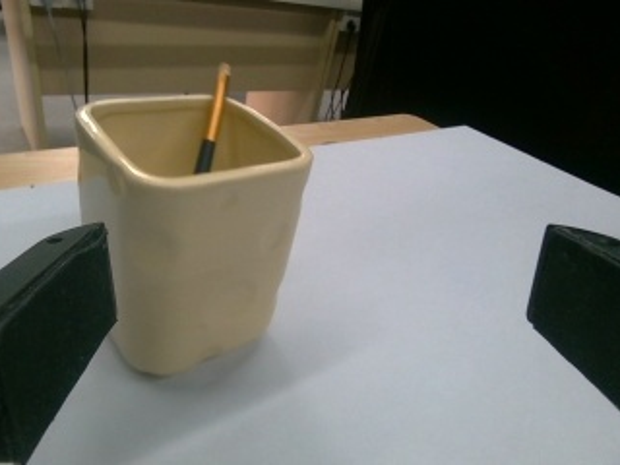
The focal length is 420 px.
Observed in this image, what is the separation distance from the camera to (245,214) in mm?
163

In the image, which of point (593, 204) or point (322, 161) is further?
point (593, 204)

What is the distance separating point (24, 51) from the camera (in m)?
1.274

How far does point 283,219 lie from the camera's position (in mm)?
183

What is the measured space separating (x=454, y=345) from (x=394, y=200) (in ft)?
0.581

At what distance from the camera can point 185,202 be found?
14.4 cm

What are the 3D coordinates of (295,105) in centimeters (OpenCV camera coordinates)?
(-7.4, -61.9, 205.1)

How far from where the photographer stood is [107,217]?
0.161 meters

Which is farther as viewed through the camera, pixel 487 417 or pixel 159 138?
pixel 487 417

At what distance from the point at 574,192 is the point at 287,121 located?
5.713ft

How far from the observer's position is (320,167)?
443mm

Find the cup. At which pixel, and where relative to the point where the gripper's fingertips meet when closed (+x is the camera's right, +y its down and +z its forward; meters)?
[190, 241], offset (-0.046, 0.001, 0.043)

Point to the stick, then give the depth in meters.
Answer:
(214, 119), 0.213 meters

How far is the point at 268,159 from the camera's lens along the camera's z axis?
0.203 meters

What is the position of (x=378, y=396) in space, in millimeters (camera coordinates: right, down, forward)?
(36, 86, 225)

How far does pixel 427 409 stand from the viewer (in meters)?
0.225

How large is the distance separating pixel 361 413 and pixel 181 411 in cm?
8.9

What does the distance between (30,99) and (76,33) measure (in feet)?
1.086
